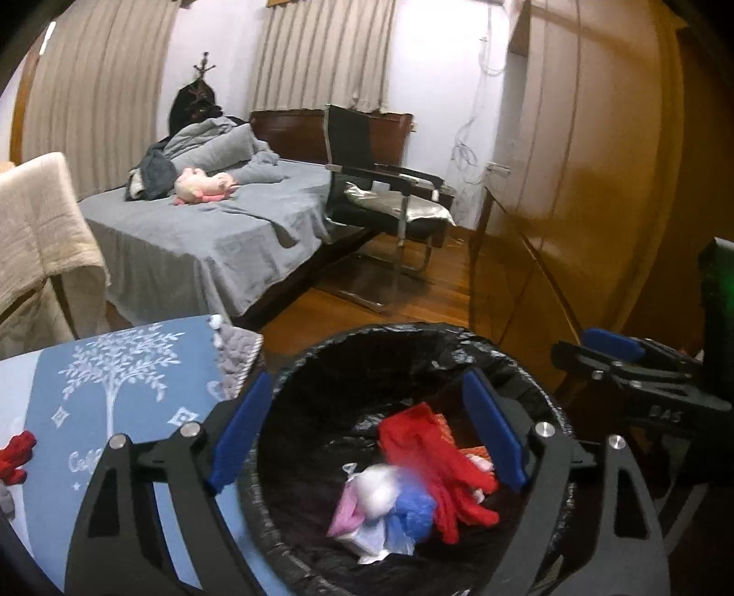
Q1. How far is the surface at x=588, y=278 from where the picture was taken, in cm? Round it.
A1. Approx. 33 centimeters.

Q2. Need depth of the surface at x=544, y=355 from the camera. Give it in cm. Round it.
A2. Approx. 43 centimeters.

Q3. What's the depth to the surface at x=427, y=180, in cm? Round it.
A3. Approx. 145 centimeters.

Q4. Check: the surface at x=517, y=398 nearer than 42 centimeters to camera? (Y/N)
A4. Y.

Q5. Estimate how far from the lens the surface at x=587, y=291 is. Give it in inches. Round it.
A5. Approx. 13 inches.

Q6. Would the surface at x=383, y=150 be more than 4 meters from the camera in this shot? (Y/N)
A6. N.

